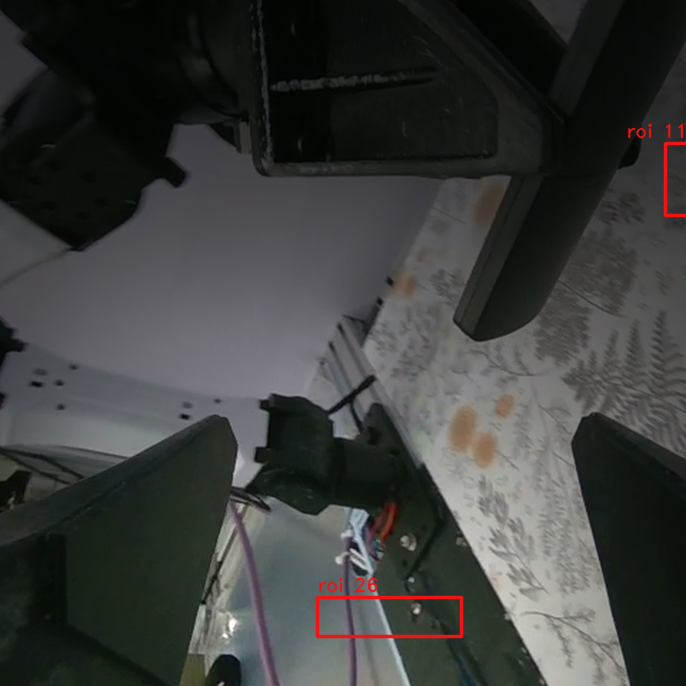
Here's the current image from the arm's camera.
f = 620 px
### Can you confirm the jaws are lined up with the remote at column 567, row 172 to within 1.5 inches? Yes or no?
no

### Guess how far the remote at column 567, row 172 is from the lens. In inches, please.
around 5.7 inches

